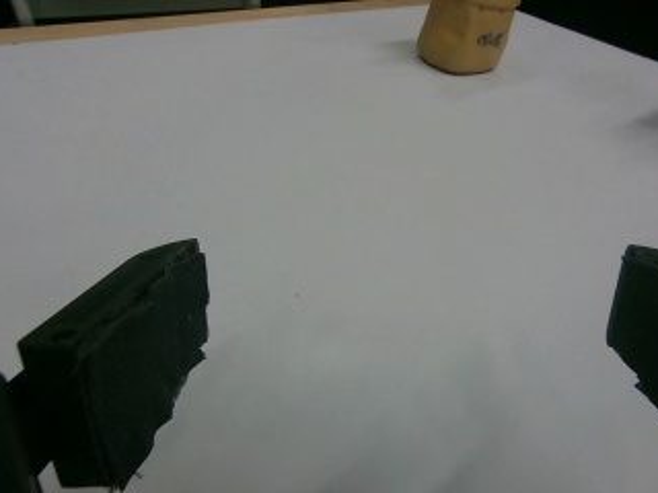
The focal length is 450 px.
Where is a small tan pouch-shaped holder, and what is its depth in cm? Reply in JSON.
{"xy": [467, 25], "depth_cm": 38.4}
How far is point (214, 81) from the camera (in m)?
0.33
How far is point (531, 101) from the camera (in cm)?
39.3
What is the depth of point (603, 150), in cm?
33.8
